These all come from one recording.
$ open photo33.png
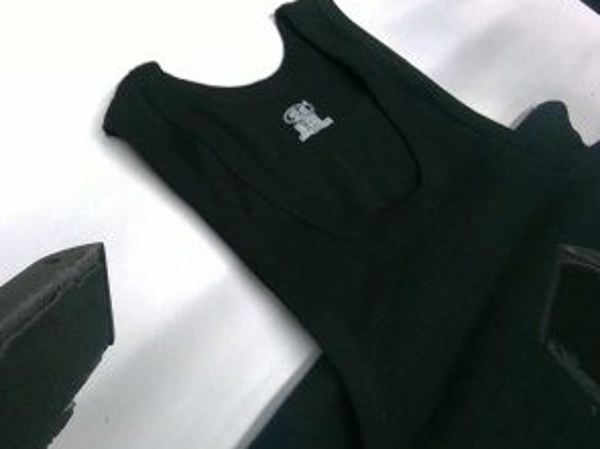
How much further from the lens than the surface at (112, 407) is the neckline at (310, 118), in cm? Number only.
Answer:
10.4
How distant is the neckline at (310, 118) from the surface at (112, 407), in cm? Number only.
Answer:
19.3
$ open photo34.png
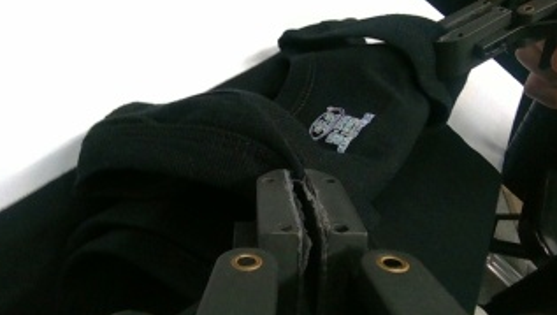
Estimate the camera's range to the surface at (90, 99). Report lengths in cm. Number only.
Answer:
18.6
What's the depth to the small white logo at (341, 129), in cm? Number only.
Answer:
18.4
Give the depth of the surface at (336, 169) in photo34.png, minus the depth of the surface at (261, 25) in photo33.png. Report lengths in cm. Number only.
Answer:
-15.5
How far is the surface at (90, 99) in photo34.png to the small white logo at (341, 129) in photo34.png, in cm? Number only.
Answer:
12.4
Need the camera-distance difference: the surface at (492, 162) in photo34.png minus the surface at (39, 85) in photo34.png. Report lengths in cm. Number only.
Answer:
17.7
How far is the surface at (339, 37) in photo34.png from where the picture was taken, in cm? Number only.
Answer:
22.6
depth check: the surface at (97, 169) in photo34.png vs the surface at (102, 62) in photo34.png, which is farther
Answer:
surface at (102, 62) in photo34.png
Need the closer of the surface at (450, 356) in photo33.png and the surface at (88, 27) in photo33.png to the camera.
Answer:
surface at (450, 356) in photo33.png
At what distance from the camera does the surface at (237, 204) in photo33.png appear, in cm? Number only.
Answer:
23.2
